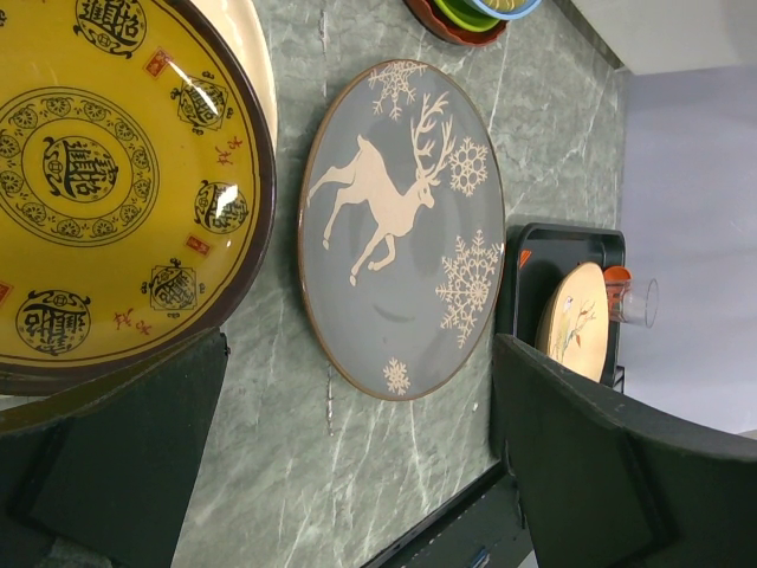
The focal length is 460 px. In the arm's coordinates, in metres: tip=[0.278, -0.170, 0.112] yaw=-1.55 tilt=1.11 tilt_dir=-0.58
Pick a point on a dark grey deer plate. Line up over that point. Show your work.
Dark grey deer plate: at (403, 204)
Where the gripper would land: (232, 320)
Error right in the image ~ 0.133 m
Error up in the image ~ 0.063 m
Image right, in the arm's axes = (cos(yaw), sin(yaw)) = (cos(-1.55), sin(-1.55)) = (0.021, -1.000)
Image up, in the arm's axes = (-sin(yaw), cos(yaw)) = (1.000, 0.021)
Move = error right * image right + error up * image up = 0.133 * (0.021, -1.000) + 0.063 * (1.000, 0.021) = (0.066, -0.132) m
Goal = tip + move = (0.278, -0.170) + (0.066, -0.132) = (0.344, -0.302) m
Distance to move = sqrt(0.066**2 + (-0.132)**2) = 0.148 m
Lined up before the move (within 0.02 m)? 0.148 >= 0.02, so no
